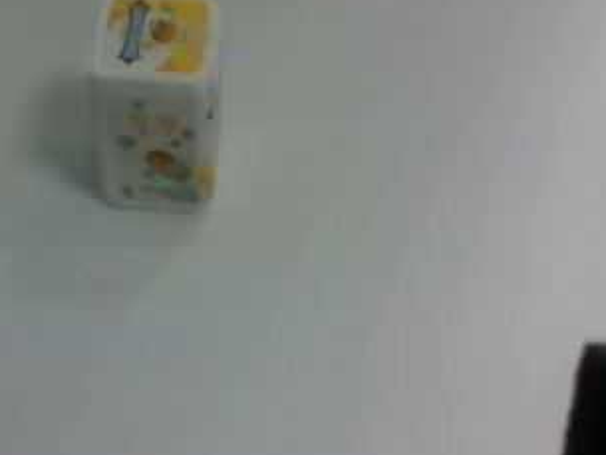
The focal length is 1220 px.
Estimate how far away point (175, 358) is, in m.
0.41
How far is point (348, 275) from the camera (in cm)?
42.5
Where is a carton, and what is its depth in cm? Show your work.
Pixel: (157, 98)
Edge pixels: (92, 101), (219, 101)
Size in pixels = 219 - 92 = 127 px
Real size ≈ 4.1 cm
Depth = focal length * real size / size in pixels = 1220 * 4.1 / 127 = 39.4 cm
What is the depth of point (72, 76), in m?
0.48
